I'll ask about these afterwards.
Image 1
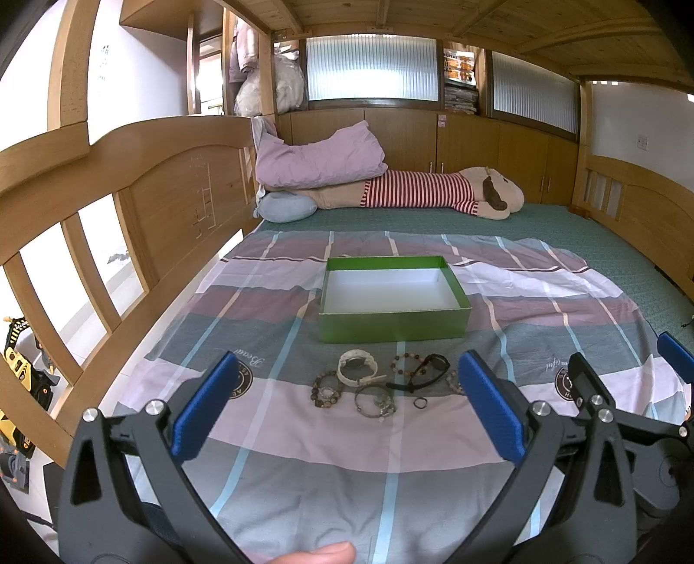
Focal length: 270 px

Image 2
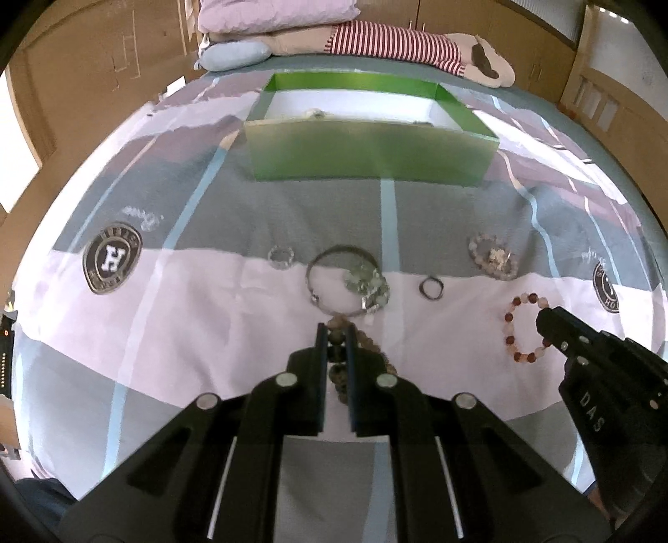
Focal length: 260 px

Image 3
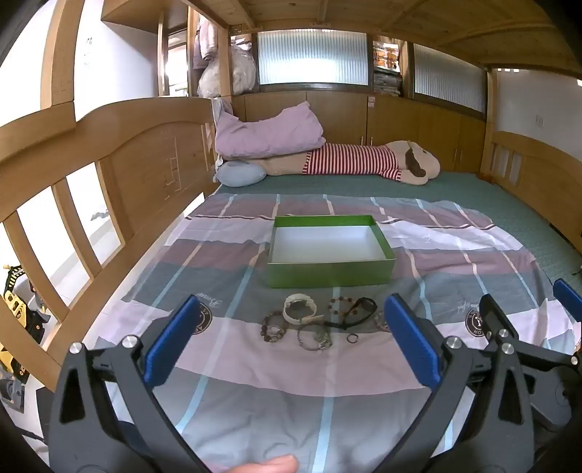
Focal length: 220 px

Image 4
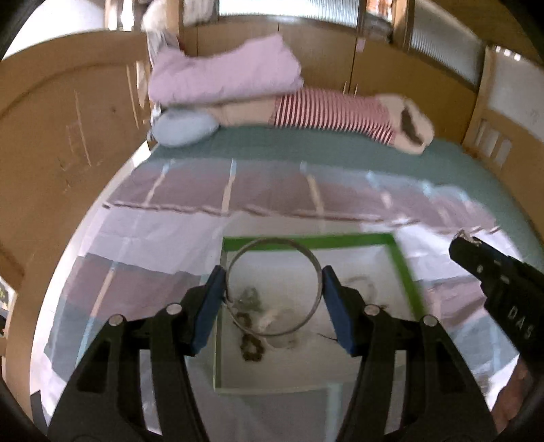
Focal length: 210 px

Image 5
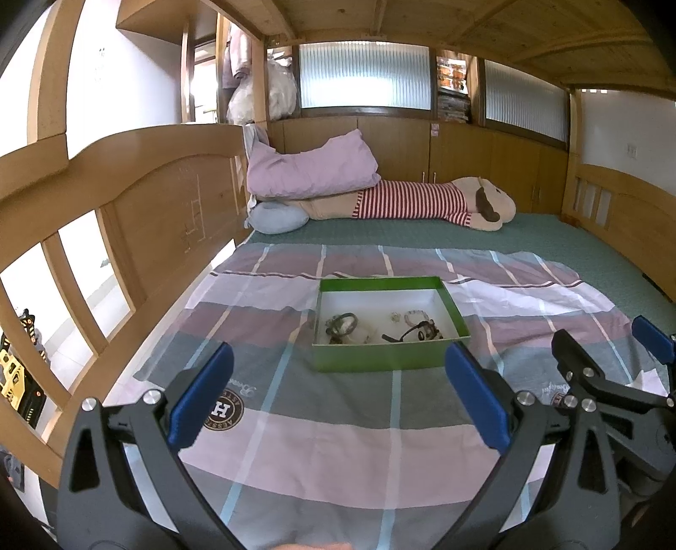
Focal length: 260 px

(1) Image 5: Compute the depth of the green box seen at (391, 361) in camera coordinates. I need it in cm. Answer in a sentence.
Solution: The green box seen at (391, 361) is at a depth of 41.7 cm.
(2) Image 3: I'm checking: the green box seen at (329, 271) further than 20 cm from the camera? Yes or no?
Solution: yes
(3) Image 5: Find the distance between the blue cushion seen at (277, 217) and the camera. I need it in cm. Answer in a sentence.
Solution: The distance between the lens and the blue cushion seen at (277, 217) is 98.2 cm.
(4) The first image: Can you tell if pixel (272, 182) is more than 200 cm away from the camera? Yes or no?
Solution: no
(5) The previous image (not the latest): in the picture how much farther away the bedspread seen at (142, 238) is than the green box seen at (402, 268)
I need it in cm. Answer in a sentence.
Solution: Taking the green box seen at (402, 268) as the reference, the bedspread seen at (142, 238) is farther away by 8.6 cm.
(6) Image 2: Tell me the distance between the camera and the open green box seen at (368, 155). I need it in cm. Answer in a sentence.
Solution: The open green box seen at (368, 155) is at a depth of 24.0 cm.
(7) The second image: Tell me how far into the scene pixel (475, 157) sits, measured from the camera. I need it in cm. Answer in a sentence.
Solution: From the lens, pixel (475, 157) is about 23.8 cm away.
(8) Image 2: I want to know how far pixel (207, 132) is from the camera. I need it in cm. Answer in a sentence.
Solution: Along the camera's viewing axis, pixel (207, 132) is 32.6 cm out.
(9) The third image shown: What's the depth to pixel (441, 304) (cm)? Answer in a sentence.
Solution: Seen from the camera, pixel (441, 304) lies at a depth of 39.5 cm.
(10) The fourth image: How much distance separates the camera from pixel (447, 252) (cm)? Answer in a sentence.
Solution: The depth at pixel (447, 252) is 35.3 cm.
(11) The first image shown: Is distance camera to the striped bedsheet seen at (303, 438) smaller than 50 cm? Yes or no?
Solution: yes
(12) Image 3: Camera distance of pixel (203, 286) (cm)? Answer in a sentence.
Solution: From the lens, pixel (203, 286) is about 48.3 cm away.
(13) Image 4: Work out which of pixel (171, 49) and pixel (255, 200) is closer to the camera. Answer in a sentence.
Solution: Comparing pixel (171, 49) and pixel (255, 200), the smaller distance from the camera belongs to pixel (255, 200).
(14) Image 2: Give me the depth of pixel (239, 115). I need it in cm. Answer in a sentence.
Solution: The z-distance from the camera to pixel (239, 115) is 35.6 cm.
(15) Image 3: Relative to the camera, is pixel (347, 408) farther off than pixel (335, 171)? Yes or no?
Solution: no
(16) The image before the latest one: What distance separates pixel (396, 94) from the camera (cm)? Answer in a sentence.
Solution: The depth at pixel (396, 94) is 85.8 cm.
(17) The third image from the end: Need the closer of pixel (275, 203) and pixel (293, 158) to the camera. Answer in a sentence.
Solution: For pixel (275, 203) versus pixel (293, 158), closer to the camera is pixel (275, 203).
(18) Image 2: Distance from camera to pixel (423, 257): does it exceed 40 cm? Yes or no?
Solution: no
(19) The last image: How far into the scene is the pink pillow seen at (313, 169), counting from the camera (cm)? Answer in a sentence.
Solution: Along the camera's viewing axis, the pink pillow seen at (313, 169) is 98.1 cm out.
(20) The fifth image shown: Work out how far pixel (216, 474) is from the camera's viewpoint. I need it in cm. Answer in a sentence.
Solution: The depth of pixel (216, 474) is 25.1 cm.
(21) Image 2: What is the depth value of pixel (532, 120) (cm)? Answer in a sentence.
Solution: The distance from the camera to pixel (532, 120) comes out to 49.2 cm.
